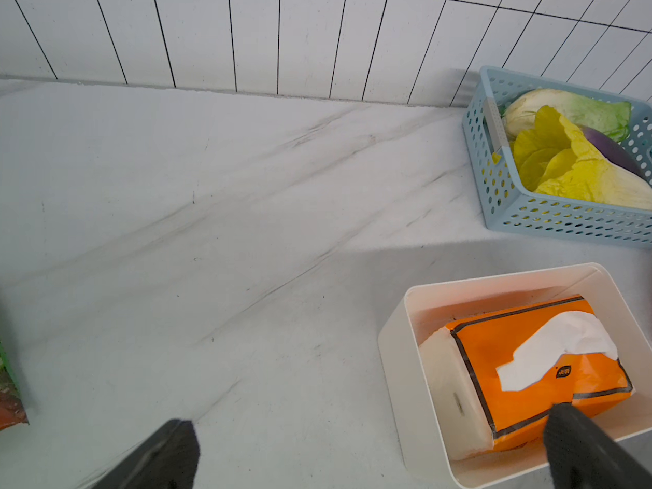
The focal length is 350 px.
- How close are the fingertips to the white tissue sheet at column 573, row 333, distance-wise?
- Approx. 26 centimetres
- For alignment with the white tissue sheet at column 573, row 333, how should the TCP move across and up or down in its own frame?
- 18 centimetres right and 11 centimetres down
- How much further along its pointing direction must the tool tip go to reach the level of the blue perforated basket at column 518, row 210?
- Approx. 31 centimetres
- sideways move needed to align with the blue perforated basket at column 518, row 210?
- 19 centimetres right
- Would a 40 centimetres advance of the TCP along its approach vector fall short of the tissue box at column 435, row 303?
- No
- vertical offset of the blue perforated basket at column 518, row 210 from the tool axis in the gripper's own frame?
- 7 centimetres down
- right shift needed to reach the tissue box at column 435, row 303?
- Yes
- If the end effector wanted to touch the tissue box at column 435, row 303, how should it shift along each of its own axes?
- 8 centimetres right, 11 centimetres down and 19 centimetres forward
